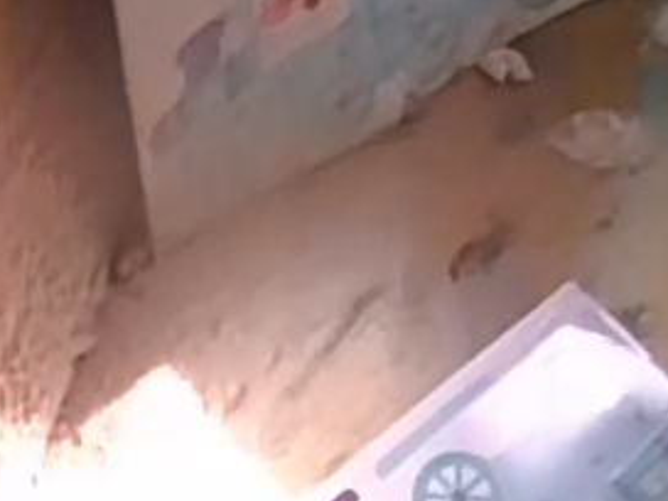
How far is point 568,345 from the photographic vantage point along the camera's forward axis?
26.99 inches

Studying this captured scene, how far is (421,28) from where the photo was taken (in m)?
0.735

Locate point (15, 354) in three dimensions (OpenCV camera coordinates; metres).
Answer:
(-0.133, 0.043, 0.624)

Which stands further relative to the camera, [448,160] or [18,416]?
[448,160]

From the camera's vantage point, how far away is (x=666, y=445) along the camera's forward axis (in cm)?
65.9

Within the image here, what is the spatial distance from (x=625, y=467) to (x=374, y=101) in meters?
0.222

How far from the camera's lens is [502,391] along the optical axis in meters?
0.674

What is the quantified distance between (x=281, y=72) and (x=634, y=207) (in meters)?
0.193

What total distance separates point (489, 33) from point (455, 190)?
0.321 feet

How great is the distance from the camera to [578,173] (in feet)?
2.408

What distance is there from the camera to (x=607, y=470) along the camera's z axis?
653mm

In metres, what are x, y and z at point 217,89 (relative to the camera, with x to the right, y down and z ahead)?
(-0.053, -0.074, 0.663)

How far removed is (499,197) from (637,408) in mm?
129

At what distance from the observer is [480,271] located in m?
0.709

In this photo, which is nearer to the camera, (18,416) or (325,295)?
(18,416)

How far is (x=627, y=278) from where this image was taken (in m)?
0.707

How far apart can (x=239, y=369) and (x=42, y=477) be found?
9.9cm

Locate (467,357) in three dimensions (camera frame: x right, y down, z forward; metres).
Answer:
(0.064, 0.050, 0.686)

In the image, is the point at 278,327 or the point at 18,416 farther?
the point at 278,327

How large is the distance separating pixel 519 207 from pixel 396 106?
83mm

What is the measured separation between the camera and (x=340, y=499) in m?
0.647
